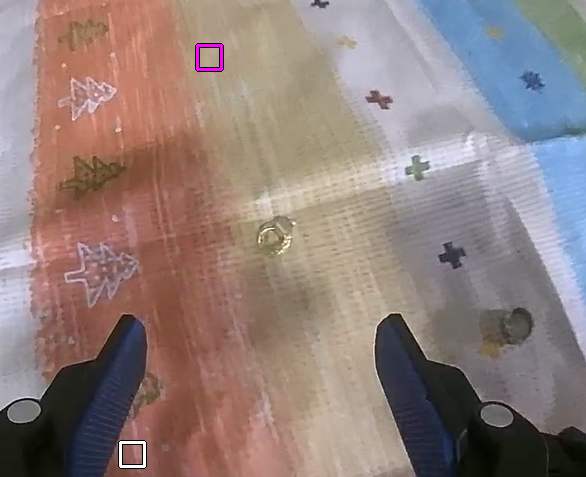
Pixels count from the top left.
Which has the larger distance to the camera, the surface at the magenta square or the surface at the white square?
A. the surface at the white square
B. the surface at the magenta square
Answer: B.
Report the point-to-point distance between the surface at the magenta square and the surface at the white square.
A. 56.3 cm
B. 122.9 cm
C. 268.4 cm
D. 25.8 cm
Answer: D.
